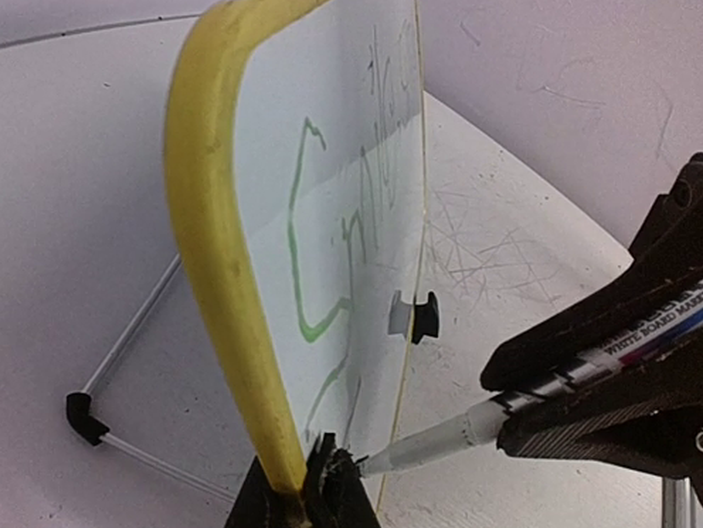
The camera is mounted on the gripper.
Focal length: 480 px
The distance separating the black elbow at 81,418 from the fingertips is 14.3 centimeters.
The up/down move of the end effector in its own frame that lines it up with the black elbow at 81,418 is 7.3 centimeters down.
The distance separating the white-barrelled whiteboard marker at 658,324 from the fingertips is 8.1 centimeters.
